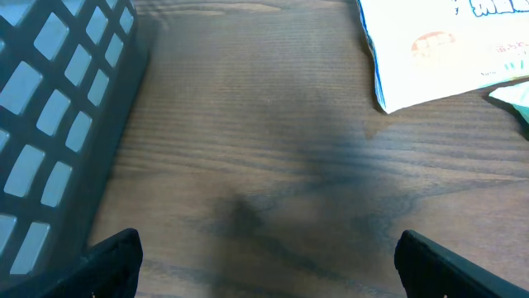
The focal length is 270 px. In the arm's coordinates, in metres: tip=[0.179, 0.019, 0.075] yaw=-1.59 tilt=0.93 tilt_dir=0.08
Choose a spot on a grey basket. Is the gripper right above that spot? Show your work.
Grey basket: pixel (74, 54)
Going straight down, the gripper lands at: (282, 262)
Gap right in the image ~ -0.118 m
Gap up in the image ~ 0.112 m
Image right, in the arm's axes = (cos(yaw), sin(yaw)) = (cos(-1.59), sin(-1.59)) = (-0.019, -1.000)
Image up, in the arm's axes = (-sin(yaw), cos(yaw)) = (1.000, -0.019)
Move = gap right * image right + gap up * image up = -0.118 * (-0.019, -1.000) + 0.112 * (1.000, -0.019) = (0.114, 0.116) m
New position = tip + move = (0.179, 0.019) + (0.114, 0.116) = (0.293, 0.135) m
Distance to move = sqrt(0.114**2 + 0.116**2) = 0.163 m
Lined up (within 0.02 m)? 0.163 >= 0.02, so no
